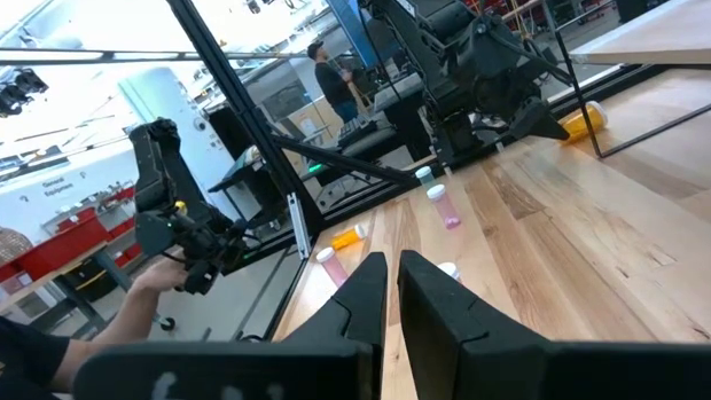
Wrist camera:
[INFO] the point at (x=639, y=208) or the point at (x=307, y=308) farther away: the point at (x=307, y=308)
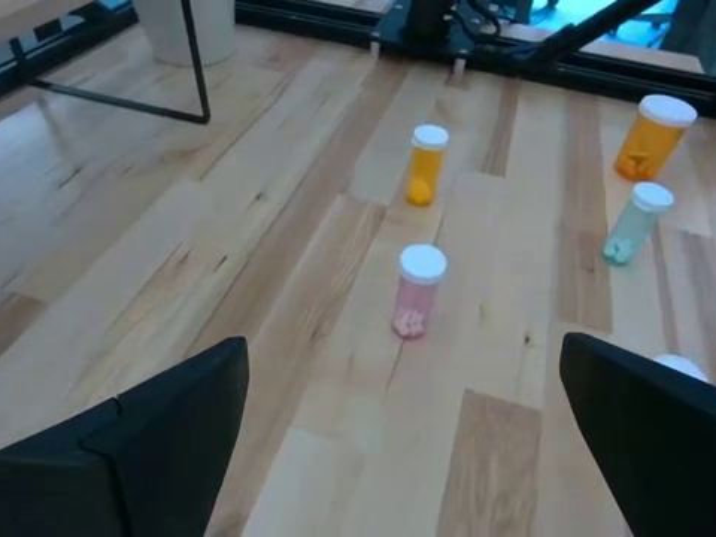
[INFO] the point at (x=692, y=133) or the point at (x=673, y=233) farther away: the point at (x=692, y=133)
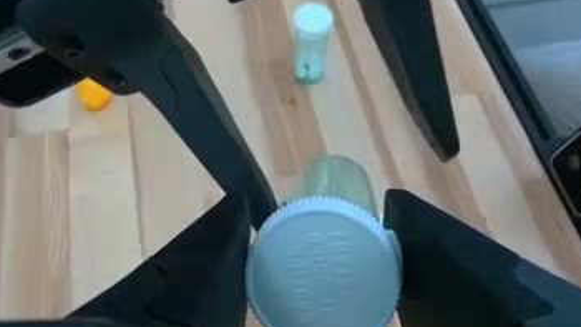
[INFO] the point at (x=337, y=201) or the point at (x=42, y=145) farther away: the point at (x=42, y=145)
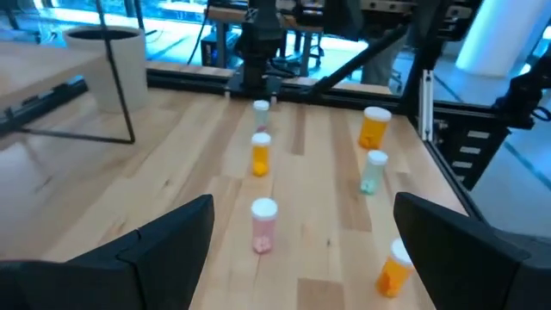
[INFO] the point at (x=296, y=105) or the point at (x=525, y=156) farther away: the point at (x=525, y=156)
